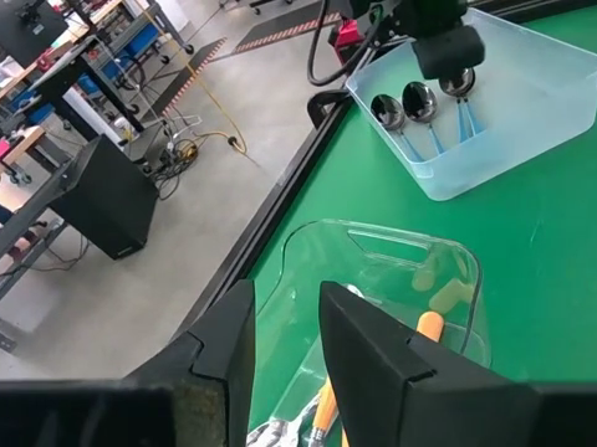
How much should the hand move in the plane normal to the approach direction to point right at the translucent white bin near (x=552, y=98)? right 0.268 meters, up 0.042 meters
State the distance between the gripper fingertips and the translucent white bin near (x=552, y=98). around 0.399 meters
